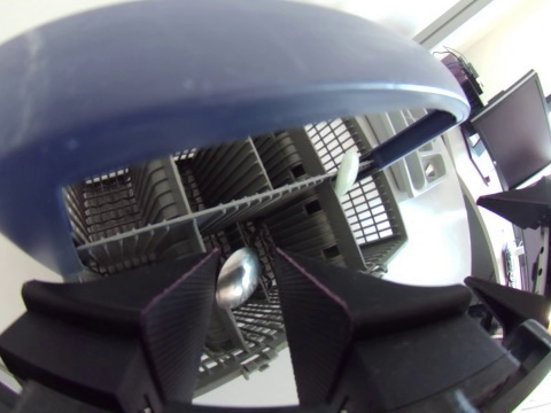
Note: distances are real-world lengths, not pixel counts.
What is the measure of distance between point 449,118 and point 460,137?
1.239 meters

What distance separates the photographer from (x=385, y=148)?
192mm

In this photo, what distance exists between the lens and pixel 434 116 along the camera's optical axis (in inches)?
5.79

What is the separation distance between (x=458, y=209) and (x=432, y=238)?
0.918ft

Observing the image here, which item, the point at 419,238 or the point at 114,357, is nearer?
the point at 114,357

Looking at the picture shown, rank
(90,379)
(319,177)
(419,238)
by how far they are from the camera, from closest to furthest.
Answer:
(90,379) → (319,177) → (419,238)

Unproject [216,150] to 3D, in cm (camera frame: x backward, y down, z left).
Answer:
(-20.3, -4.5, 4.7)

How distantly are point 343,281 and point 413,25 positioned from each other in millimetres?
1330

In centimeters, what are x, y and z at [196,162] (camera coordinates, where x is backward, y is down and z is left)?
(-22.7, -4.0, 7.2)

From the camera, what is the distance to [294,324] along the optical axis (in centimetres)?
8.3

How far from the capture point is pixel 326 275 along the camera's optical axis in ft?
0.235

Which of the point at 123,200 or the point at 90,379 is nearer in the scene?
the point at 90,379

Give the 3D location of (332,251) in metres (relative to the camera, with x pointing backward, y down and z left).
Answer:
(-0.201, 0.036, -0.045)

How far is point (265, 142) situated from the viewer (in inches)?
8.27

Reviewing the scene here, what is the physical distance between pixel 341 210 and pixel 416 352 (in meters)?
0.155

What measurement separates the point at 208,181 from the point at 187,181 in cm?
2.7

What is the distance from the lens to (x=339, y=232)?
0.193 metres

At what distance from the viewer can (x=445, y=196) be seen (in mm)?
597

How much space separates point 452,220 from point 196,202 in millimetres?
658

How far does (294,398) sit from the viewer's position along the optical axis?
0.224 m

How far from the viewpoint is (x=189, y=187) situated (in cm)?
23.3

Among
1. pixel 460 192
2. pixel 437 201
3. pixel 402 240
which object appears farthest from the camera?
pixel 460 192

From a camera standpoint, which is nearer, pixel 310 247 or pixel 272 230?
pixel 310 247
